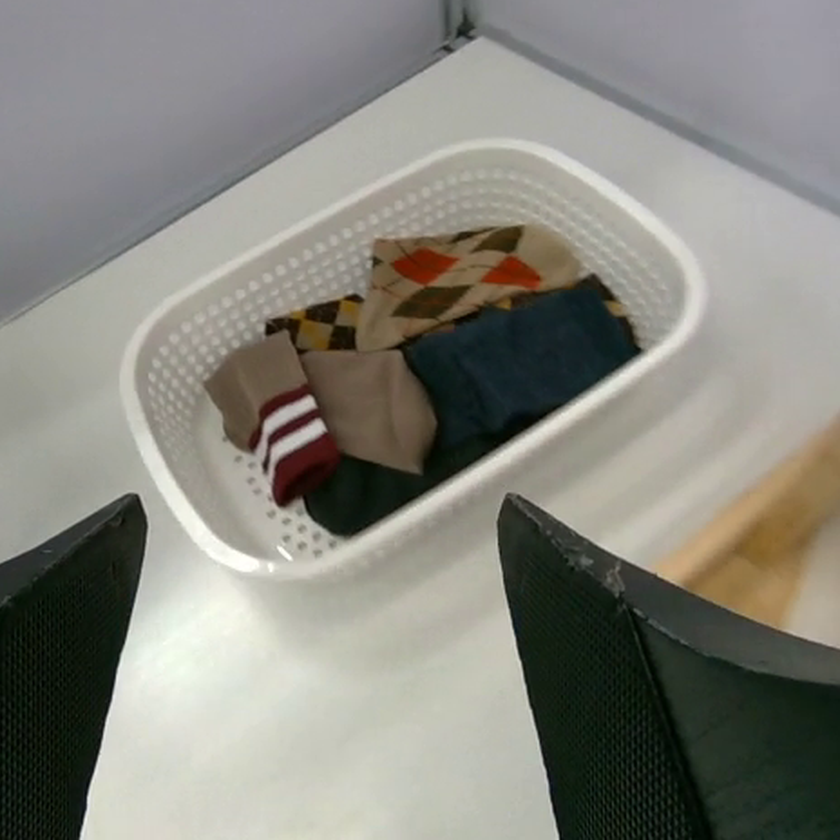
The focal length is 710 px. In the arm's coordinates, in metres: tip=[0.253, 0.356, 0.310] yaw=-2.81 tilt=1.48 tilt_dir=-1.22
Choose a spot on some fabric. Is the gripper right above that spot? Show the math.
Fabric: pixel (375, 404)
Going straight down, the gripper lands at: (413, 749)
Offset right in the picture ≈ -0.010 m
Offset up in the picture ≈ 0.207 m
Picture right, in the arm's axes = (cos(yaw), sin(yaw)) = (cos(-2.81), sin(-2.81)) = (-0.946, -0.326)
Picture up, in the arm's axes = (-sin(yaw), cos(yaw)) = (0.326, -0.946)
Move = offset right × picture right + offset up × picture up = -0.010 × (-0.946, -0.326) + 0.207 × (0.326, -0.946) = (0.077, -0.193) m
Goal = tip + move = (0.253, 0.356) + (0.077, -0.193) = (0.330, 0.163) m
Distance to move = √(0.077² + (-0.193)²) = 0.208 m
Lined up (within 0.02 m)? 0.208 ≥ 0.02, so no
